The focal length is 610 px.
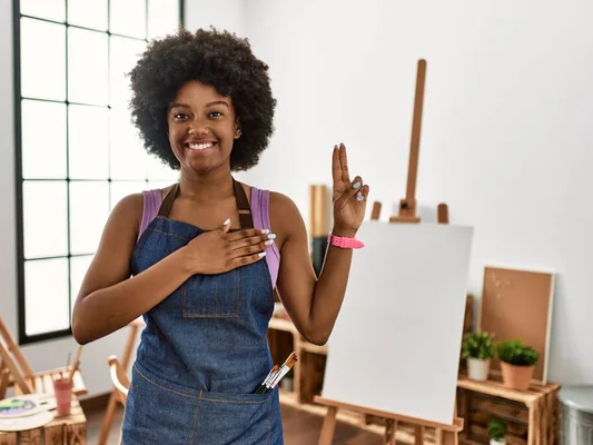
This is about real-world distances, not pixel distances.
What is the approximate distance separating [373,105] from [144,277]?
2936 millimetres

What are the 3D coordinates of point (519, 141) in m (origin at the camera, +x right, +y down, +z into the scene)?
(1.17, -0.42, 3.20)

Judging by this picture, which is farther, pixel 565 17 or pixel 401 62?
pixel 401 62

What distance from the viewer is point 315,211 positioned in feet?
13.1

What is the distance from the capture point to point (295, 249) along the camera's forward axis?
1238 millimetres

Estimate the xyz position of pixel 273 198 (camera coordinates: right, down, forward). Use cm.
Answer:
(-5, -5, 127)

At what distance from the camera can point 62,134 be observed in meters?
3.67

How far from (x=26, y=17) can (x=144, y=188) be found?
127cm

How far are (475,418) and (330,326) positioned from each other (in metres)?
2.44

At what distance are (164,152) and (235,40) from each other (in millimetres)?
295

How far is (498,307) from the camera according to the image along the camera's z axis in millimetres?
3250

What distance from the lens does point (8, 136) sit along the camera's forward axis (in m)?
3.35

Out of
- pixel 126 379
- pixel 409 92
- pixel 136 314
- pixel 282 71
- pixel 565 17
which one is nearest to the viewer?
pixel 136 314

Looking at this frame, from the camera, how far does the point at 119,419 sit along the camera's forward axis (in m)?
3.59

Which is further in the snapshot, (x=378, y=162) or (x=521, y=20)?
(x=378, y=162)

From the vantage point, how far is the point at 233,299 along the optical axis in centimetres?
113

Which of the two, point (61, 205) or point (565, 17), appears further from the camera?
point (61, 205)

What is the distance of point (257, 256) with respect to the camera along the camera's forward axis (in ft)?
3.73

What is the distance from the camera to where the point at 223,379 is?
1142 millimetres

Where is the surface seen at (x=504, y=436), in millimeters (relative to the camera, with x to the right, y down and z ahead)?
(1049, 1080, 3083)

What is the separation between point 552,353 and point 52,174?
297 cm

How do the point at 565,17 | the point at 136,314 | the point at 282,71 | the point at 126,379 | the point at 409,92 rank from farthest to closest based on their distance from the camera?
the point at 282,71, the point at 409,92, the point at 565,17, the point at 126,379, the point at 136,314

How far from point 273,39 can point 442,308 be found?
269cm
